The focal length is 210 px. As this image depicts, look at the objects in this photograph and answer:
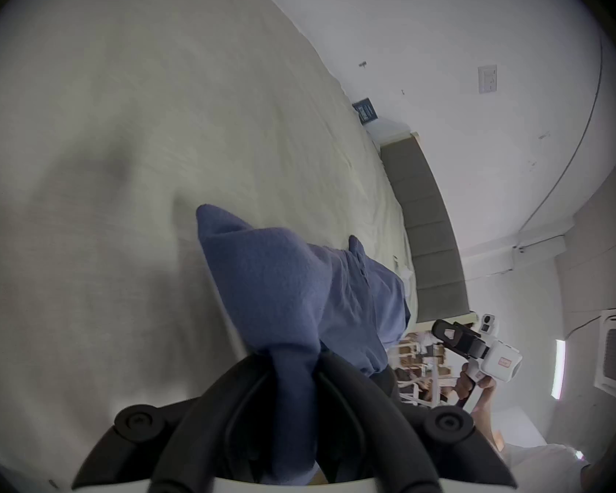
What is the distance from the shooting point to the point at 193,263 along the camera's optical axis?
99 mm

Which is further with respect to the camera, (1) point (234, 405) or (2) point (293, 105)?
(2) point (293, 105)

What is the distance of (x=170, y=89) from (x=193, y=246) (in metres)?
0.103

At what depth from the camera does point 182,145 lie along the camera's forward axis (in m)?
0.097

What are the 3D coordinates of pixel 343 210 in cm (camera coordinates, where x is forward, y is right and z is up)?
(33.1, 5.7, 5.8)

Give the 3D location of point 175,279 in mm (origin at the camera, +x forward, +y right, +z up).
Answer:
(89, -66, -16)

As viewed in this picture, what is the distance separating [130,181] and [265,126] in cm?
14.1

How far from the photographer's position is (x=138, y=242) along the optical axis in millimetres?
74

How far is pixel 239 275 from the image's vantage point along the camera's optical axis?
0.263 ft

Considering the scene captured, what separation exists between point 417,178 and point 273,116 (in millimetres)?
1176

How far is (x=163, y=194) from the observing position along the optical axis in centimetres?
8.7

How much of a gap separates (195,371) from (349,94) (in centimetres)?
134.2

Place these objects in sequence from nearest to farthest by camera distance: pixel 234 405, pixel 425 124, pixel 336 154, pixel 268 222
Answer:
pixel 234 405 < pixel 268 222 < pixel 336 154 < pixel 425 124

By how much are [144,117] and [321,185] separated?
223mm

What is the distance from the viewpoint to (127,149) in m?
0.069

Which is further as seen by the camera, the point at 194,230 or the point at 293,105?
the point at 293,105

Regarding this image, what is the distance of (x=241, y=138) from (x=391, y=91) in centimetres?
127.7

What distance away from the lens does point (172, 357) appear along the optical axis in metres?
0.077

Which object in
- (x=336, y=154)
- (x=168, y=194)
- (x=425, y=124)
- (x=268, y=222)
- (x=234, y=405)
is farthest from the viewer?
(x=425, y=124)

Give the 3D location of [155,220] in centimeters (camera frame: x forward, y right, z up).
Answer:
(8.3, -7.4, 1.3)

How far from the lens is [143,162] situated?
0.077 metres

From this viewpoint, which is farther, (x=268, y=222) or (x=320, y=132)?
(x=320, y=132)

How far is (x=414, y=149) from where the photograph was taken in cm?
116.1
